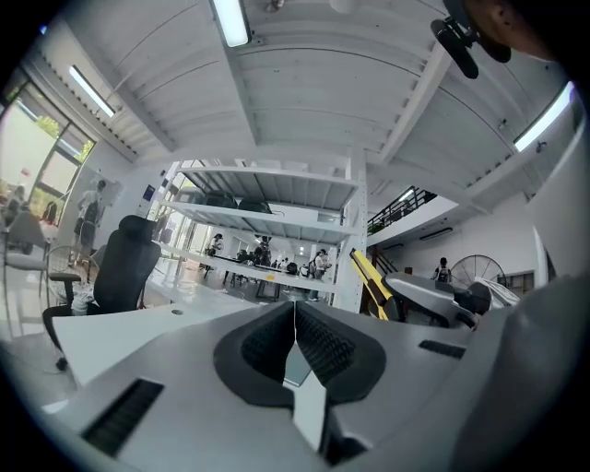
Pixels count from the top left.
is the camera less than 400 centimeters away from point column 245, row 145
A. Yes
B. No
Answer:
A.
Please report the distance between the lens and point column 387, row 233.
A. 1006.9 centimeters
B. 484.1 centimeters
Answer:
B.
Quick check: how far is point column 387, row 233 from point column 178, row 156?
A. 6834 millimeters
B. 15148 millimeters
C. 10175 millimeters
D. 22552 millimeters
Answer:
A.
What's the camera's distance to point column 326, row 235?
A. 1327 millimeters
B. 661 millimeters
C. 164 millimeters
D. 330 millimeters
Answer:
A.
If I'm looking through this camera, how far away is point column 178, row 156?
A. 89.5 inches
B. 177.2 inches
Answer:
A.
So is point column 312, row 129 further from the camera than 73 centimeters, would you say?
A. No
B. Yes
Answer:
B.
